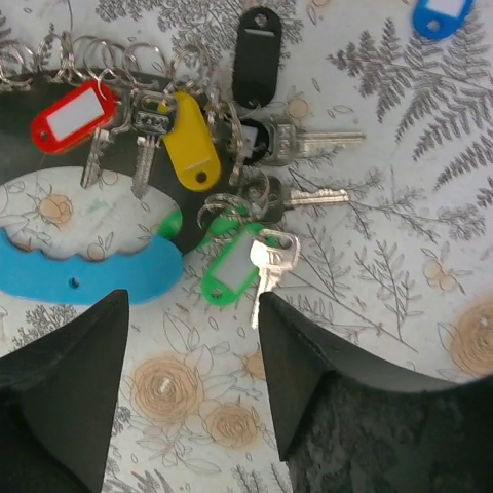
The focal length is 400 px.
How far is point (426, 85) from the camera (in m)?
0.19
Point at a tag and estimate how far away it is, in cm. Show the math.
Position in the image: (71, 120)
Opposite edges: (35, 145), (112, 93)
Apparent size = sqrt((112 - 35)^2 + (145 - 93)^2) = 93 px
Physical size ≈ 4.8 cm
Depth = focal length * physical size / apparent size = 400 * 4.8 / 93 = 20.6 cm
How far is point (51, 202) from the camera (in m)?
0.22
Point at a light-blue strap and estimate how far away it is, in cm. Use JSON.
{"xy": [23, 274], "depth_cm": 21.8}
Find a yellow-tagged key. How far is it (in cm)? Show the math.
Position in the image: (189, 144)
Opposite edges: (176, 110), (206, 189)
Apparent size = sqrt((206 - 176)^2 + (189 - 110)^2) = 85 px
Physical size ≈ 4.1 cm
Depth = focal length * physical size / apparent size = 400 * 4.1 / 85 = 19.3 cm
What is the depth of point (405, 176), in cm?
19.6
